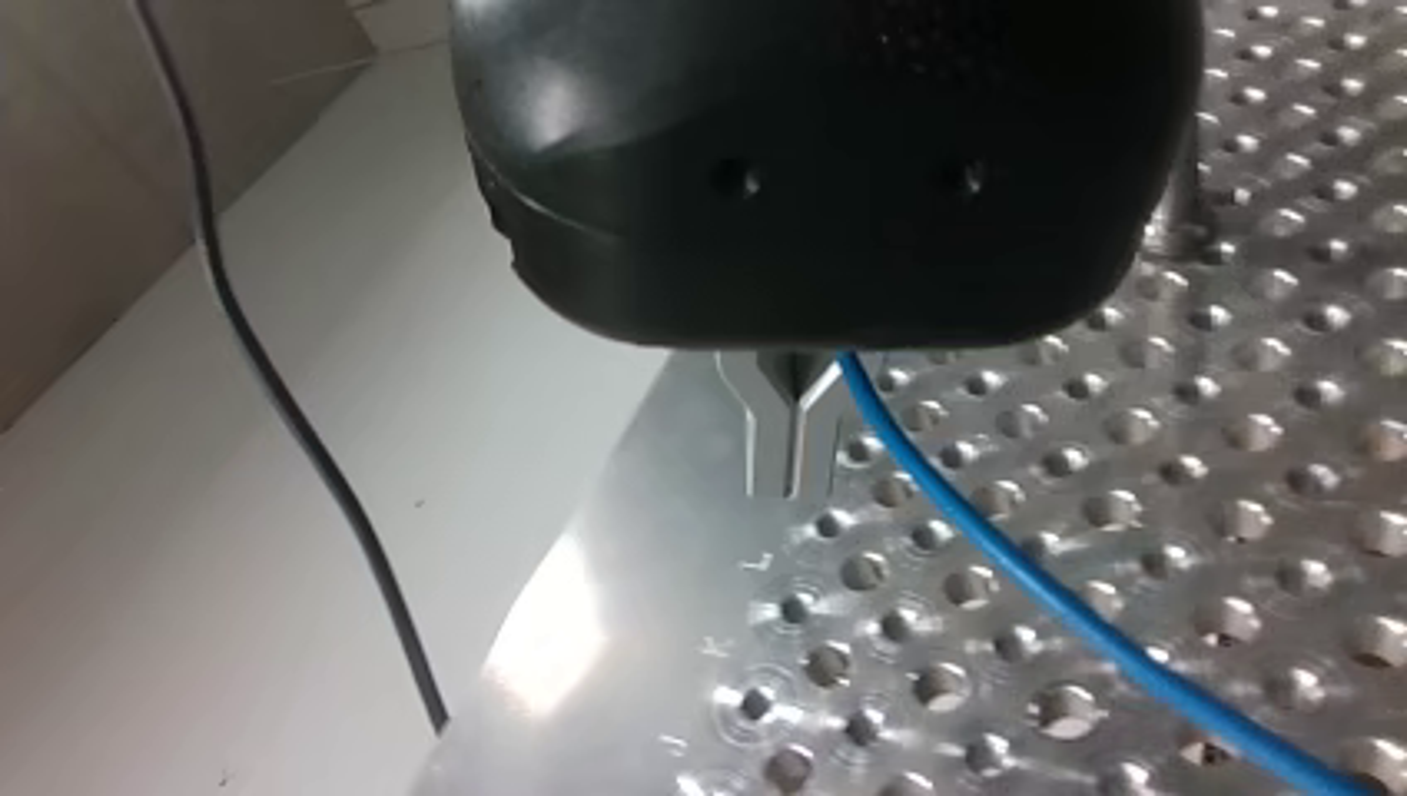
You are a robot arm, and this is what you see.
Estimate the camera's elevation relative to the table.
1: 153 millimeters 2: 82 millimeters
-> 1: 153 millimeters
